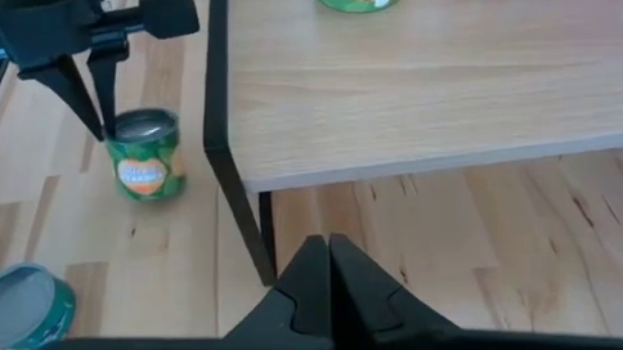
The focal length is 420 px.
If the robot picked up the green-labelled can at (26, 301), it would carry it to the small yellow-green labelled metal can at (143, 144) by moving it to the right in the frame.
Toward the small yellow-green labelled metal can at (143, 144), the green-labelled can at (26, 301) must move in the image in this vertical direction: up.
